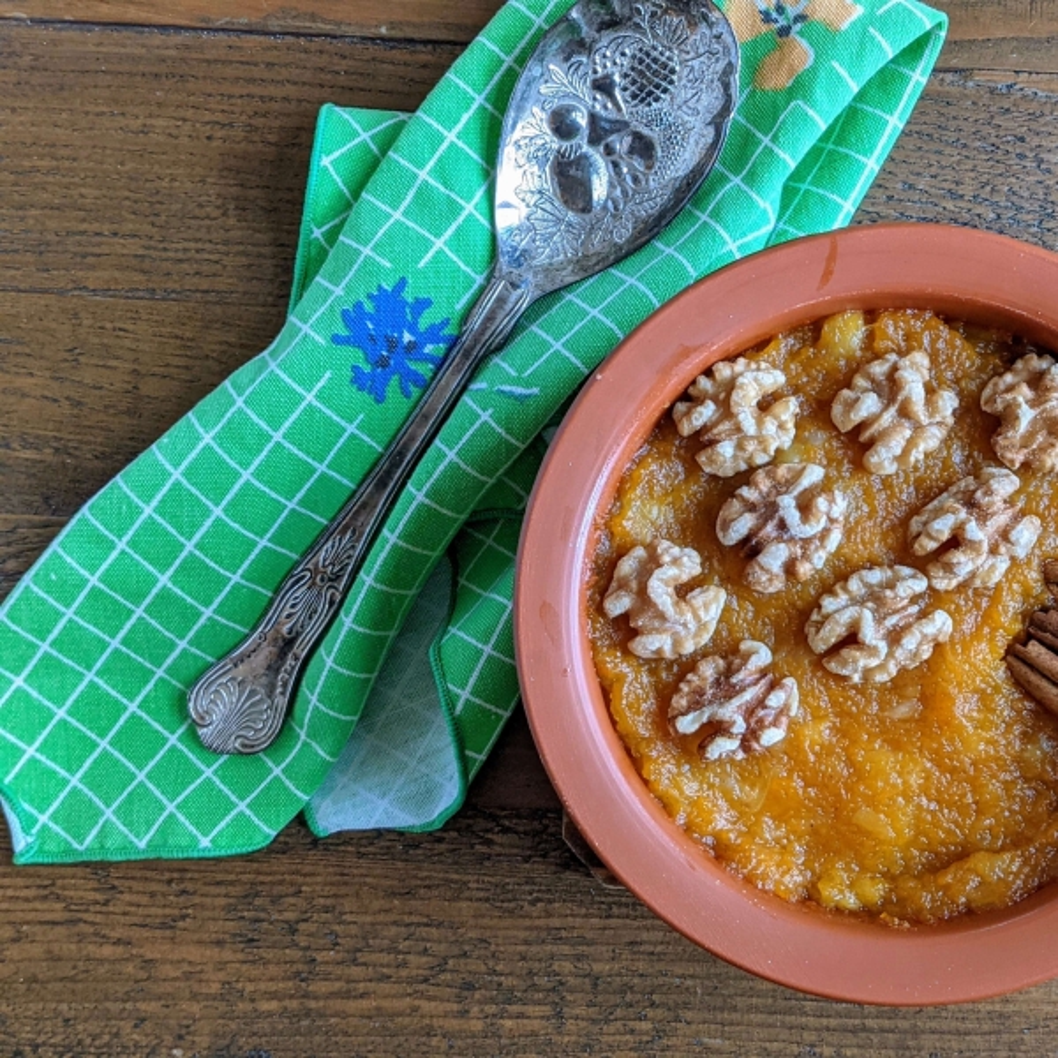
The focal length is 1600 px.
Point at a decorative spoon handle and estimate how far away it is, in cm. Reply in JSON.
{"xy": [341, 552], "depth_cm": 39.5}
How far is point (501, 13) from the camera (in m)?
0.391
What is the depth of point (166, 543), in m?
0.399
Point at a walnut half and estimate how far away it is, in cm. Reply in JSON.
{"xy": [877, 625], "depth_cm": 33.0}
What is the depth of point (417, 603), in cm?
40.4
